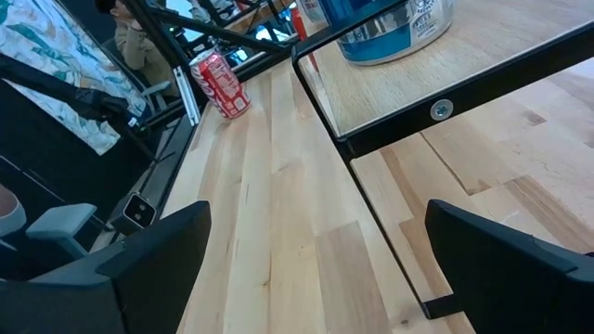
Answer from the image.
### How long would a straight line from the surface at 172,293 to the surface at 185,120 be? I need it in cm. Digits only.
75.4

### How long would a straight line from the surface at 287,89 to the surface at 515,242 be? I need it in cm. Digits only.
54.2

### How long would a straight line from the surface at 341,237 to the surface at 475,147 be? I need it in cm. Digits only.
14.5

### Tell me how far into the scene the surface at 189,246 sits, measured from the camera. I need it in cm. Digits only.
8.9

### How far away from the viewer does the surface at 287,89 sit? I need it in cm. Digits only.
58.1

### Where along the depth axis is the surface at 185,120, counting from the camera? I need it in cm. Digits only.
77.3

